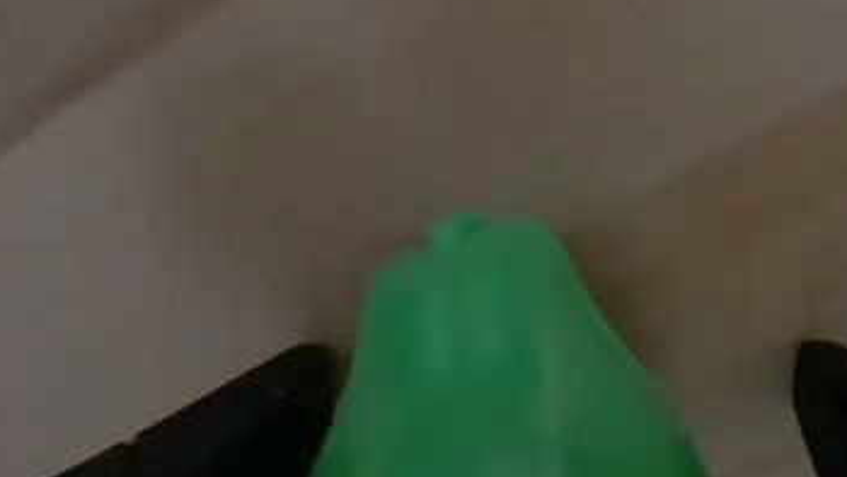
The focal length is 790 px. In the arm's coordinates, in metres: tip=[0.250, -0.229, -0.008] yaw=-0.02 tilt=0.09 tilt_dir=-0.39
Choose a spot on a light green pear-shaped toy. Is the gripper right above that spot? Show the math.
Light green pear-shaped toy: pixel (504, 473)
Where the gripper would land: (569, 386)
Error right in the picture ≈ -0.012 m
Error up in the picture ≈ 0.011 m (measured in the arm's xy plane; from this camera angle, the point appears below the landing spot)
Picture right, in the arm's axes = (cos(yaw), sin(yaw)) = (cos(-0.02), sin(-0.02)) = (1.000, -0.020)
Picture up, in the arm's axes = (-sin(yaw), cos(yaw)) = (0.020, 1.000)
Move = error right * picture right + error up * picture up = -0.012 * (1.000, -0.020) + 0.011 * (0.020, 1.000) = (-0.012, 0.011) m
Goal = tip + move = (0.250, -0.229) + (-0.012, 0.011) = (0.238, -0.218) m
Length of the move = sqrt((-0.012)^2 + 0.011^2) = 0.016 m
Lined up (within 0.02 m)? 0.016 < 0.02, so yes
